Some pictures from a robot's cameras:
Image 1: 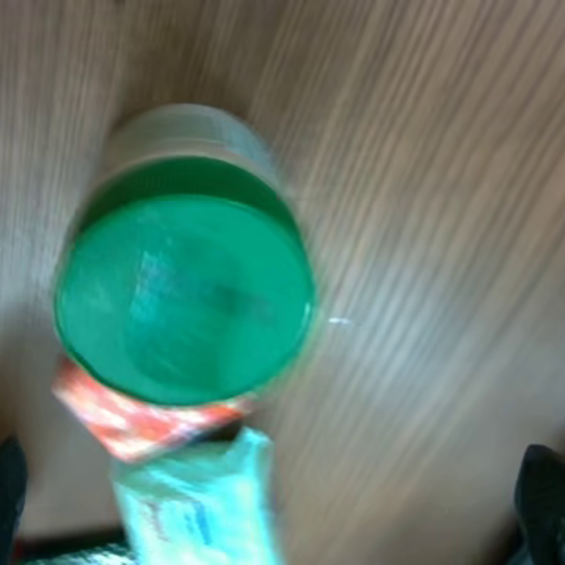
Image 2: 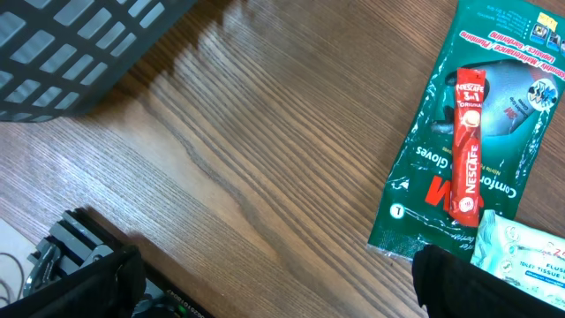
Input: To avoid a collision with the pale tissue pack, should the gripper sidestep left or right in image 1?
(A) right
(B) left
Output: A
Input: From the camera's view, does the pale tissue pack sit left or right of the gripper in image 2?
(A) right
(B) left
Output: A
